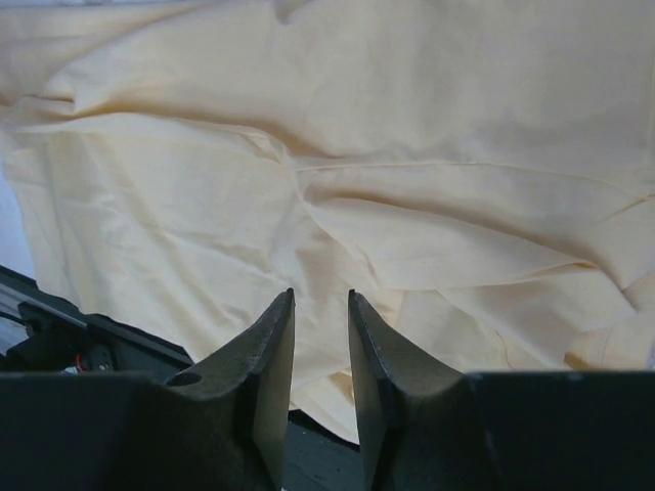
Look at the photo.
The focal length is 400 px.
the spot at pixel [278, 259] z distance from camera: 32.0 cm.
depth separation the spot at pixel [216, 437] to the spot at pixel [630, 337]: 17.6 cm.
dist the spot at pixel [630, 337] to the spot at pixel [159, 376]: 47.9 cm.
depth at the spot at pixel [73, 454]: 3.1 cm.
